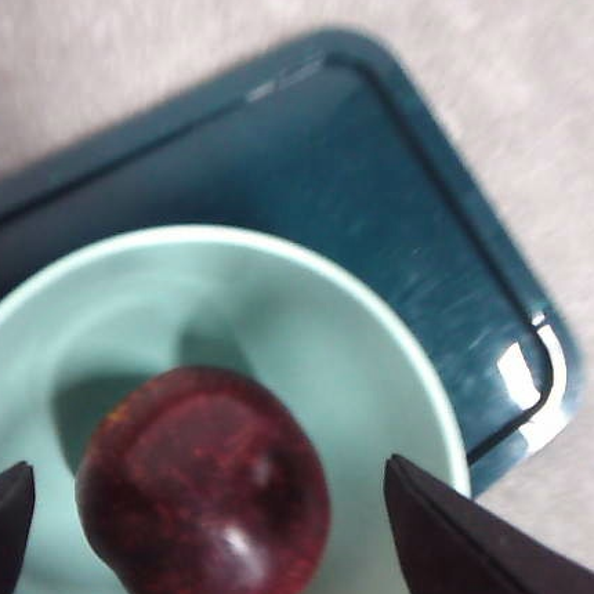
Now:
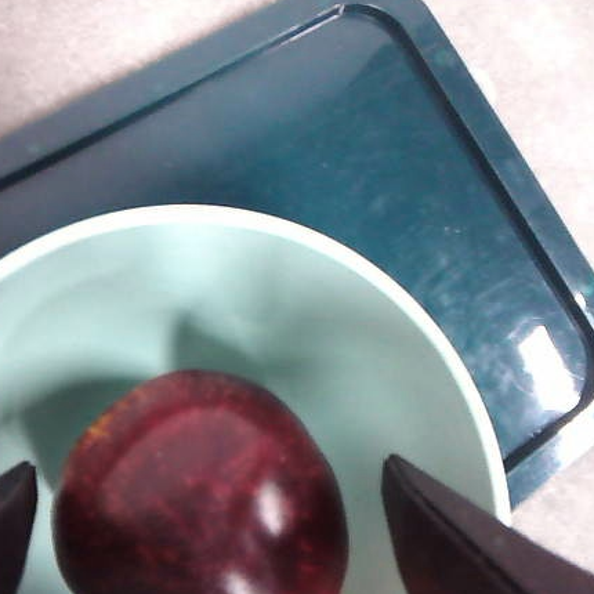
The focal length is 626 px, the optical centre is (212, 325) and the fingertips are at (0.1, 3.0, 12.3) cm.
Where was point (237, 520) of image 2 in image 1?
[238, 484]
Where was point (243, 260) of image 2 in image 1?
[238, 272]
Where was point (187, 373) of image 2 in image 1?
[192, 368]
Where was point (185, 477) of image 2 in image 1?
[195, 450]
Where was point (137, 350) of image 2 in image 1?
[143, 351]
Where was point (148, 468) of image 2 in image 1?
[164, 443]
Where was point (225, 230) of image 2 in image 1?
[221, 247]
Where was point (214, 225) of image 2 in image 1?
[214, 245]
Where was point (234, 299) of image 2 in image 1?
[231, 305]
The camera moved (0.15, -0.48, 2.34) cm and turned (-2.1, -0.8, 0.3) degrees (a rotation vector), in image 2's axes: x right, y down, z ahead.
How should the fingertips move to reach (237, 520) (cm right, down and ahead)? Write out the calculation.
Same point in image 1: (238, 484)
Lens distortion: small
Corrected for the turn = (238, 484) rotated by (2.1, 0.8, -0.3) degrees = (247, 460)
Shift in y = 460 - 520 = -60 px
Pixels from centre = 460 - 325 = 135 px
Depth = (focal length * move down - pixels from centre * move ahead) / shift = (626 * (-0.48) - 135 * 2.34) / (-60) = (-300.48 - 315.9) / (-60) = -616.38 / (-60) = 10.3 cm
Right of the camera = (x - centre x) * depth / focal length = (237 - 212) * 10.3 / 626 = 0.4 cm
Down from the camera = (y - centre y) * depth / focal length = (520 - 325) * 10.3 / 626 = 3.2 cm
From the fingertips = (right, down, depth) - fingertips = (0.4, 3.2, 10.3) - (0.1, 3.0, 12.3) = (0.3, 0.2, -2.0) cm
Between the fingers? yes
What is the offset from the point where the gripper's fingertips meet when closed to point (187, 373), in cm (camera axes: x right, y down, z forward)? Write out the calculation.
Same point in image 1: (192, 368)
Lens distortion: small
Corrected for the turn = (192, 368) rotated by (2.1, 0.8, -0.3) degrees = (201, 345)
Shift in y = 345 - 373 = -28 px
Pixels from centre = 345 - 325 = 20 px
Depth = (focal length * move down - pixels from centre * move ahead) / shift = (626 * (-0.48) - 20 * 2.34) / (-28) = (-300.48 - 46.8) / (-28) = -347.28 / (-28) = 12.4 cm
Right of the camera = (x - centre x) * depth / focal length = (187 - 212) * 12.4 / 626 = -0.5 cm
Down from the camera = (y - centre y) * depth / focal length = (373 - 325) * 12.4 / 626 = 1.0 cm
From the fingertips = (right, down, depth) - fingertips = (-0.5, 1.0, 12.4) - (0.1, 3.0, 12.3) = (-0.6, -2.0, 0.1) cm
Between the fingers? no
